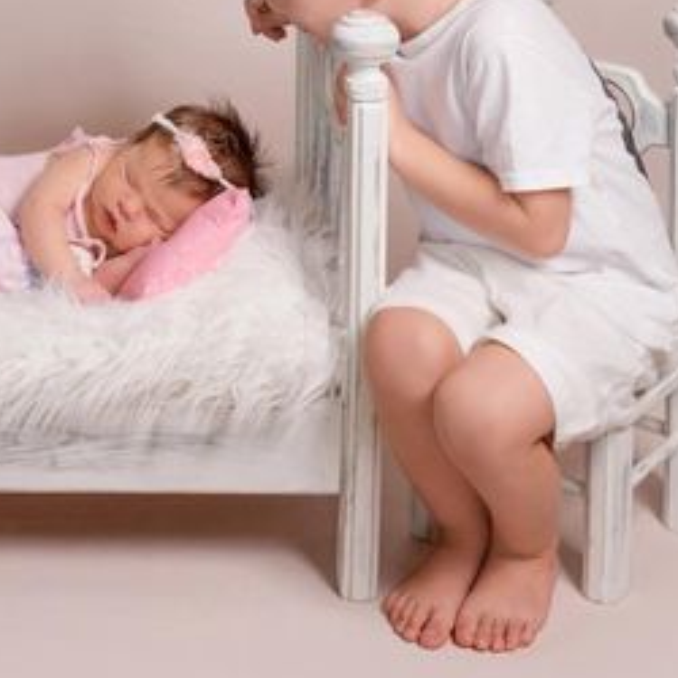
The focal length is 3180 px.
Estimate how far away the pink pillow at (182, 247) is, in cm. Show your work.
Opposite edges: (121, 298), (247, 192)
Physical size ≈ 19.0 cm
Size in the image = √((247 - 121)² + (298 - 192)²) = 165 px
Depth = focal length · physical size / size in the image = 3180 · 19.0 / 165 = 366.2 cm
